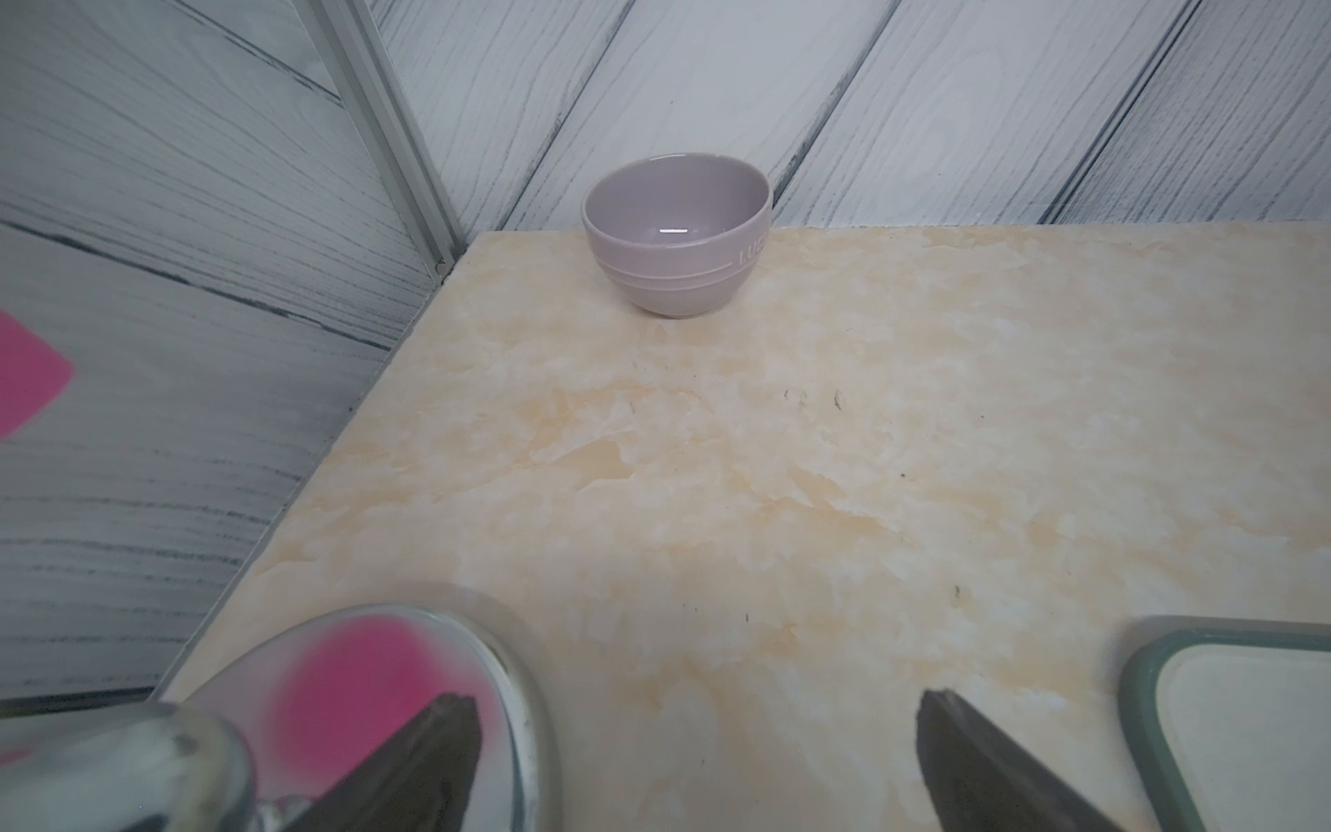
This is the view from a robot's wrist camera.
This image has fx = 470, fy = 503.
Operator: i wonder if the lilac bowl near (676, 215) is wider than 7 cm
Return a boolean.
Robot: true
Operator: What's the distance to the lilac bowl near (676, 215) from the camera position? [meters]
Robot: 0.319
